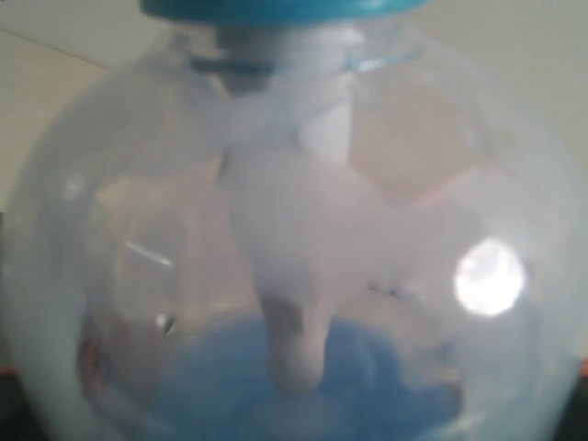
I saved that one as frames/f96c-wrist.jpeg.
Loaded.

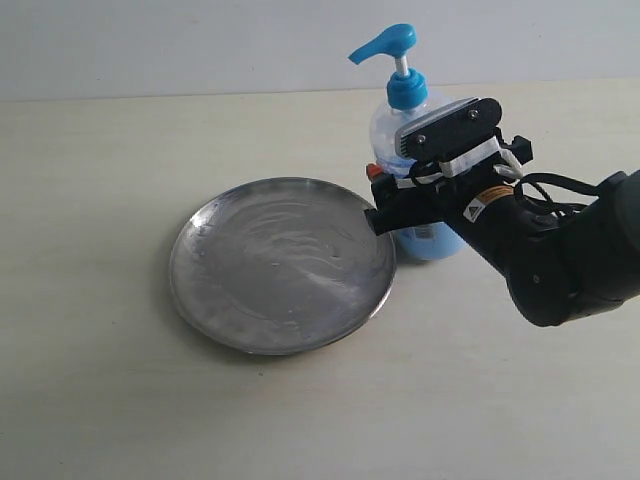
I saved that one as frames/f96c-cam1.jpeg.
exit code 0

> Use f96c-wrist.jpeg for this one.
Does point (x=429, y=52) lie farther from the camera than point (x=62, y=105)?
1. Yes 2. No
1. Yes
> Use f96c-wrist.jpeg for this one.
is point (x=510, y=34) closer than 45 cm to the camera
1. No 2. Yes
2. Yes
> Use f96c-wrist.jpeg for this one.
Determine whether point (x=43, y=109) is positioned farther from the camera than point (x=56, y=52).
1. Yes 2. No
2. No
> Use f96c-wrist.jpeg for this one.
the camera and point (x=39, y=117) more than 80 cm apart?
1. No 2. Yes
1. No
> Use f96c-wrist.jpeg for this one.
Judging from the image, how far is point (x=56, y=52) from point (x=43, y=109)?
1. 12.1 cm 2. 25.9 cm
1. 12.1 cm
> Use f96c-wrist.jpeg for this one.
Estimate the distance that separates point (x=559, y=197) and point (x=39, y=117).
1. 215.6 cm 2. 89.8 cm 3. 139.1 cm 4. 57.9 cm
4. 57.9 cm
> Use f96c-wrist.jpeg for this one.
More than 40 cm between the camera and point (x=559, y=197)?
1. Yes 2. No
1. Yes
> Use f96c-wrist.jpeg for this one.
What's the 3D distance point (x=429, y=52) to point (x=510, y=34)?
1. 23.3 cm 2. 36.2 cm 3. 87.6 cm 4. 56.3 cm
1. 23.3 cm
